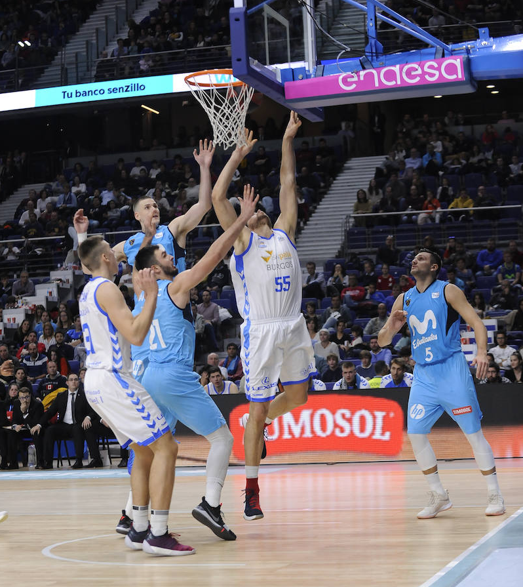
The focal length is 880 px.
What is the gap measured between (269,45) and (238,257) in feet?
12.7

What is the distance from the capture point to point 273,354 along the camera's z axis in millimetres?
6824

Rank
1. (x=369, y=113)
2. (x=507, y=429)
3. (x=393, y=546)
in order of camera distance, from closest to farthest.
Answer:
(x=393, y=546) → (x=507, y=429) → (x=369, y=113)

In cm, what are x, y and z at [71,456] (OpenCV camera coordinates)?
(-328, 281, 1525)

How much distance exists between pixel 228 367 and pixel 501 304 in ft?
15.9

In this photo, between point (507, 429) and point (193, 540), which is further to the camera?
point (507, 429)

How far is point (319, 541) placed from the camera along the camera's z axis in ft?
19.0

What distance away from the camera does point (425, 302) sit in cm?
676

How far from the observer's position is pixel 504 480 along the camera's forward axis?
8.95m

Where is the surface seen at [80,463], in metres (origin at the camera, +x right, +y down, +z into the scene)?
(-2.77, 2.59, 13.49)

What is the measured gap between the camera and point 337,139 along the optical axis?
2449 centimetres

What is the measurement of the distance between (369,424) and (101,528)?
224 inches

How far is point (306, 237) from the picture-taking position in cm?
2034

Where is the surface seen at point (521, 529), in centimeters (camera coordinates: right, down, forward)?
(167, 152, 567)

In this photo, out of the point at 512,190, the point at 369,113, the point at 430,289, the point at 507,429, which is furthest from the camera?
the point at 369,113

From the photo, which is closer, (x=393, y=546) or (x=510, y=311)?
(x=393, y=546)

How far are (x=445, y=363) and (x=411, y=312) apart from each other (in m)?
0.48

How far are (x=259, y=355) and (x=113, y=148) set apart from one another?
21925mm

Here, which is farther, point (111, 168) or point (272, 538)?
point (111, 168)

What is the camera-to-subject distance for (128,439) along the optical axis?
18.1 ft

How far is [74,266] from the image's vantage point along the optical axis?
65.9 ft

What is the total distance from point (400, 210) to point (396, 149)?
355 centimetres

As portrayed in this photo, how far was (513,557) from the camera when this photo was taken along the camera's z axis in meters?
4.75
